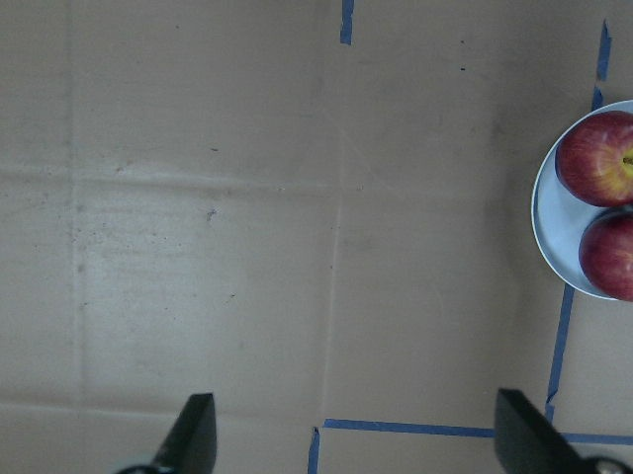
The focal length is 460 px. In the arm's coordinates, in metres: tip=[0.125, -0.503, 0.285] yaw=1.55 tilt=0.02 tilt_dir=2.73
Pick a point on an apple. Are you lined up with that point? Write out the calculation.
Apple: at (594, 153)
Where the gripper would land: (332, 272)
Offset right in the image ≈ 0.206 m
Offset up in the image ≈ 0.100 m
Image right, in the arm's axes = (cos(yaw), sin(yaw)) = (cos(1.55), sin(1.55)) = (0.021, 1.000)
Image up, in the arm's axes = (-sin(yaw), cos(yaw)) = (-1.000, 0.021)
Move = offset right × image right + offset up × image up = 0.206 × (0.021, 1.000) + 0.100 × (-1.000, 0.021) = (-0.096, 0.208) m
New position = tip + move = (0.125, -0.503) + (-0.096, 0.208) = (0.029, -0.295) m
Length of the move = √((-0.096)² + 0.208²) = 0.229 m
Lined up (within 0.02 m)? 0.229 ≥ 0.02, so no
